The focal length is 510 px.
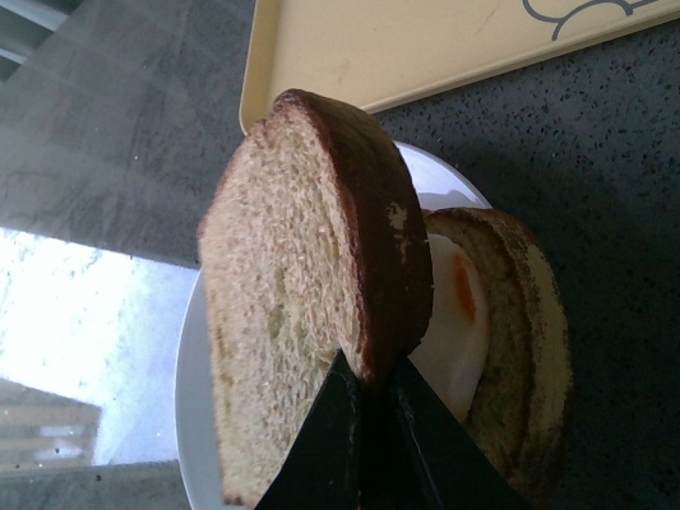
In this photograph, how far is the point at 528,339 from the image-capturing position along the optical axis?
134 mm

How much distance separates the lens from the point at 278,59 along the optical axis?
1.105 ft

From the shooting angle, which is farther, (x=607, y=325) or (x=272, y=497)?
(x=607, y=325)

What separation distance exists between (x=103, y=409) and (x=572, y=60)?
1.323ft

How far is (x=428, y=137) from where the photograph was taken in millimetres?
237

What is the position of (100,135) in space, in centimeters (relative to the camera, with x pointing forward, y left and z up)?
(55.1, 26.4, 13.1)

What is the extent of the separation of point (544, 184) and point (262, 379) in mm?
129

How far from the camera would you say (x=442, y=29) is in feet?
0.800

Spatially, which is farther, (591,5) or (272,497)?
(591,5)

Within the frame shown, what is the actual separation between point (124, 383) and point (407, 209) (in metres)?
0.361

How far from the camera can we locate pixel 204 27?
0.434m

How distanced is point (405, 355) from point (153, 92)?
463mm

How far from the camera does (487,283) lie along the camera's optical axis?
14.6 centimetres

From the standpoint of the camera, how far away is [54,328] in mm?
515

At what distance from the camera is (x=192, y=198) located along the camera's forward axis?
0.385 meters

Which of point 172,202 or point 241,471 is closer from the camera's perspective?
point 241,471

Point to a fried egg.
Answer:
(445, 323)

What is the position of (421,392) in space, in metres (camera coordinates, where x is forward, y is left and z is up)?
(0.085, -0.013, -0.023)
